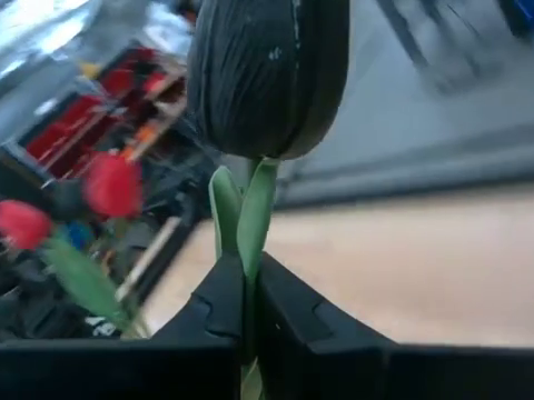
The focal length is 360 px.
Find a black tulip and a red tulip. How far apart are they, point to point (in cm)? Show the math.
Black tulip: at (269, 51), depth ≈ 8.5 cm
Red tulip: at (19, 221), depth ≈ 31.6 cm
Difference across the image ≈ 19.3 cm
Depth difference = 31.6 − 8.5 = 23.1 cm
Distance = √(difference across the image² + depth difference²) = √(19.3² + 23.1²) = 30.1 cm
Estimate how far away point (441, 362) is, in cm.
3.5
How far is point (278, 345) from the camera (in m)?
0.073
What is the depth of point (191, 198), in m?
2.458
